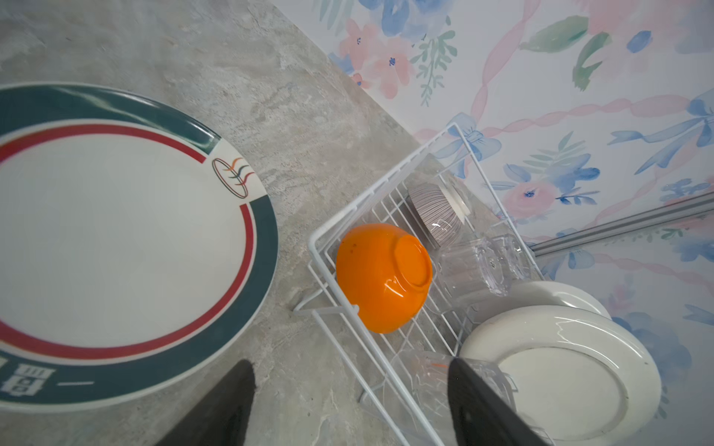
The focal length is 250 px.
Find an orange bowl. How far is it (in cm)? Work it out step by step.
Position in the image: (383, 264)
Edge pixels: (356, 227), (413, 315)
Size in the image = √((413 - 356)² + (315 - 227)²) = 105 px
Physical size ≈ 10.1 cm
Depth = focal length · physical size / size in the image = 250 · 10.1 / 105 = 24.0 cm
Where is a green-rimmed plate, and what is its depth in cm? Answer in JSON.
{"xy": [140, 228], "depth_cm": 18.8}
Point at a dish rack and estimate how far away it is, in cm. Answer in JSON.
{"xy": [437, 330], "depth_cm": 35.8}
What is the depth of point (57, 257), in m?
0.157
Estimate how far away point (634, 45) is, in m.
0.393
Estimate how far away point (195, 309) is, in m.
0.187
